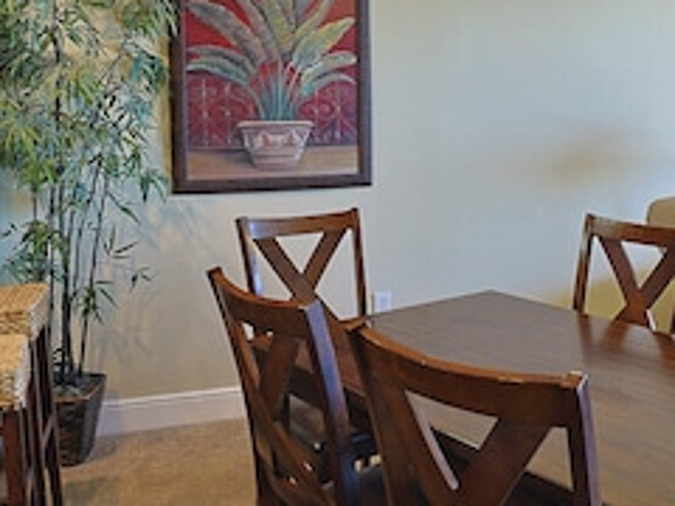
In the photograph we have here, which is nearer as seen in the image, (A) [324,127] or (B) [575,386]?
(B) [575,386]

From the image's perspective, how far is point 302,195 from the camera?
12.2 ft

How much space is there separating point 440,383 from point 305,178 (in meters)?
2.57

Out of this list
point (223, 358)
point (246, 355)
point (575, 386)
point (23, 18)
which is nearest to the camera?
point (575, 386)

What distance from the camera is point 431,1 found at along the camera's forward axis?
145 inches

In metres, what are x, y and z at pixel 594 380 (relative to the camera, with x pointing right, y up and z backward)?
(0.57, -0.28, -1.82)

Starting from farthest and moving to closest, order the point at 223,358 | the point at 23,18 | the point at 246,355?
the point at 223,358 → the point at 23,18 → the point at 246,355

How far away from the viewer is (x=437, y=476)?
1296 millimetres

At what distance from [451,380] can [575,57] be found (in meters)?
3.15

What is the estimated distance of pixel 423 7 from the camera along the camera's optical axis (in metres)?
3.68

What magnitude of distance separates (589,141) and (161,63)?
205 centimetres

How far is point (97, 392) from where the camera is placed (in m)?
3.44

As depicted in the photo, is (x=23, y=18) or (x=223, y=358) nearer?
(x=23, y=18)

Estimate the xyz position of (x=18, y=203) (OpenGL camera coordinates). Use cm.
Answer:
(-122, 22, -347)

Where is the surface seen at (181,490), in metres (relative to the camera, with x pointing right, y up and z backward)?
(-0.52, -0.81, -3.16)

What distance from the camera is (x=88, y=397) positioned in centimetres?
338

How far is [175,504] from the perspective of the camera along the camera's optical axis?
306 cm

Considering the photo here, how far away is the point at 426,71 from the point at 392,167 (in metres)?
0.47

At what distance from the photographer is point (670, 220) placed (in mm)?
3461

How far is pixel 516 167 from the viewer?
3920 millimetres

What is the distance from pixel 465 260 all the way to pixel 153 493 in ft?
5.40

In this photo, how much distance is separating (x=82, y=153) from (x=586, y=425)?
2.62 metres
